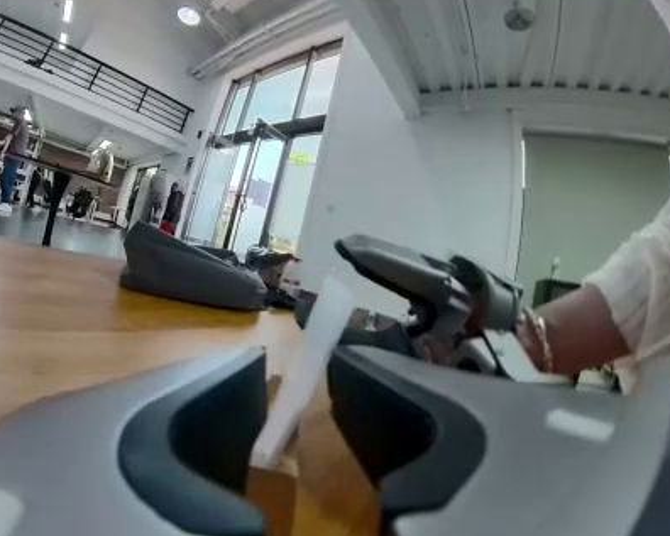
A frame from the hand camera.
So how far away from us is the spot at pixel <251, 71> in this picture? Answer in feet.
14.6 feet
Is the distance from the camera to the spot at pixel <261, 95> greater than the distance to the spot at pixel <158, 262>?
yes
Is the spot at pixel <527, 215> less than 5 feet from the camera?
no
Camera-to-spot at pixel <288, 166> range? Answer in feet.
12.4 feet
